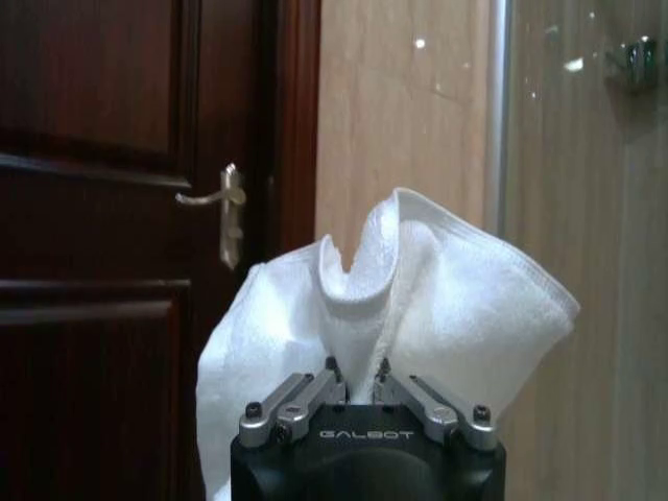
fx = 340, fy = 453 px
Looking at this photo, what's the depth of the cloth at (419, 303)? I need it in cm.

21.5 cm

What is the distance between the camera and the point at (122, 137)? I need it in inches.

22.1 in

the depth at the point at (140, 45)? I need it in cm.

57.0 cm

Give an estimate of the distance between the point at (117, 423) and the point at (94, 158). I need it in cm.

33.2 cm

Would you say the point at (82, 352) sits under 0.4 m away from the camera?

no

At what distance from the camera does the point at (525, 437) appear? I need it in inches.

38.6 in

